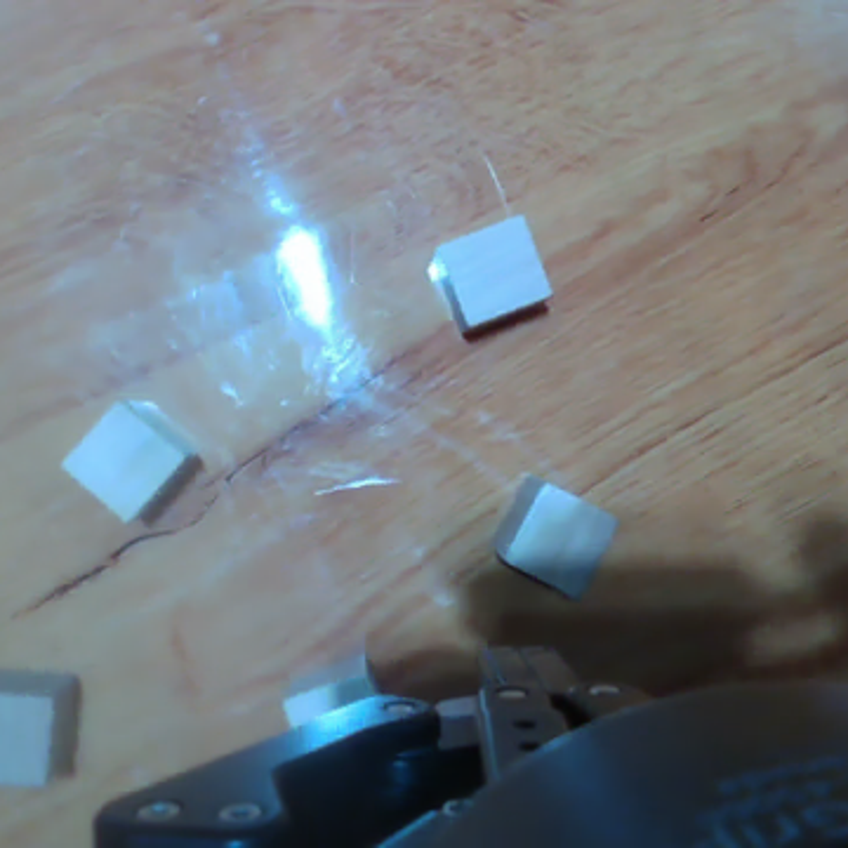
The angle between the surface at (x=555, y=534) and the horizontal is 3 deg.
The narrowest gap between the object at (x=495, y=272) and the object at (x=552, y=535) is 0.053 m.
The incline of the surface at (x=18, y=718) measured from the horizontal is 1 deg.
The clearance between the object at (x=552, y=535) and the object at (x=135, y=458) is 0.103 m.
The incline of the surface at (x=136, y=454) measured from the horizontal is 1 deg.
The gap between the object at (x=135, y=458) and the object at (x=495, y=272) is 0.097 m.
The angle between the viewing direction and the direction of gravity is 3 deg.
